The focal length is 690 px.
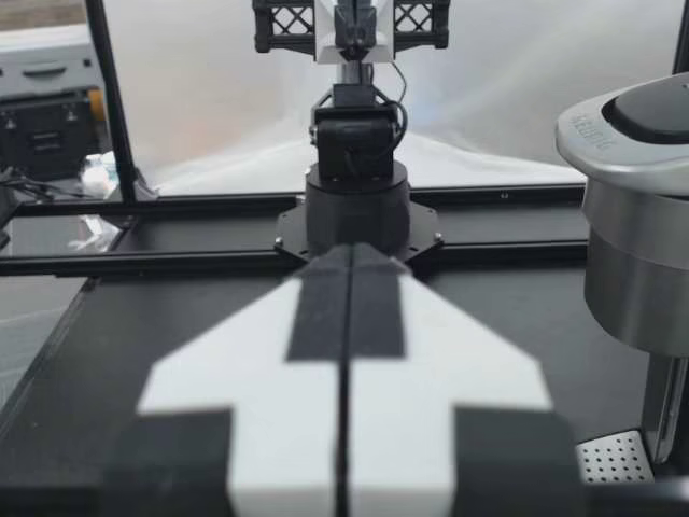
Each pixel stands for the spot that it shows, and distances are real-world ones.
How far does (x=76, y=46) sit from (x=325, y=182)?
2.670 meters

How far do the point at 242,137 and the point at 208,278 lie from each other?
0.869 ft

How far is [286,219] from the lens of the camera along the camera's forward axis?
2.817 ft

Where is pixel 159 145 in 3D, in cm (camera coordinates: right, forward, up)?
(-25.1, 94.9, 16.9)

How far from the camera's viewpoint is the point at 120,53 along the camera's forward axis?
87.6 cm

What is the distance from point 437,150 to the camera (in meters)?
1.053

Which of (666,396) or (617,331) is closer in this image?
(617,331)

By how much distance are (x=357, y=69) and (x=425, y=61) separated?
345 mm

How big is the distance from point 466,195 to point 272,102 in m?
0.299

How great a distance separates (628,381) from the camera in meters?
0.601

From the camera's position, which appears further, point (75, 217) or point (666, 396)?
point (75, 217)

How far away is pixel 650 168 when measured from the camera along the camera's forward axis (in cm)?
26.6

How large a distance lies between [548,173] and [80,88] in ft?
8.694

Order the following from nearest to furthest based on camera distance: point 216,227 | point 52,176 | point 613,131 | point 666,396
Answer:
1. point 613,131
2. point 666,396
3. point 216,227
4. point 52,176

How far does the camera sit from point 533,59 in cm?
94.0

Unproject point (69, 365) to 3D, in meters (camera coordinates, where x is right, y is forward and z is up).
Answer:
(-0.258, 0.649, -0.092)

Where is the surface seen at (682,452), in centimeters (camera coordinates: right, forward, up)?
(22.2, 44.6, -12.1)

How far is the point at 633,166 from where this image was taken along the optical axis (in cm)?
26.9

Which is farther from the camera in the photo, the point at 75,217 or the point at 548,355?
the point at 75,217

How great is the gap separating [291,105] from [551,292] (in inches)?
17.66

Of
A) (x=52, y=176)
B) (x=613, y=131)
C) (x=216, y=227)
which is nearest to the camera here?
(x=613, y=131)

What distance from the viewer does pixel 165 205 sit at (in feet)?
3.151

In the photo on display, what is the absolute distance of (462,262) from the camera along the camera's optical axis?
2.645ft
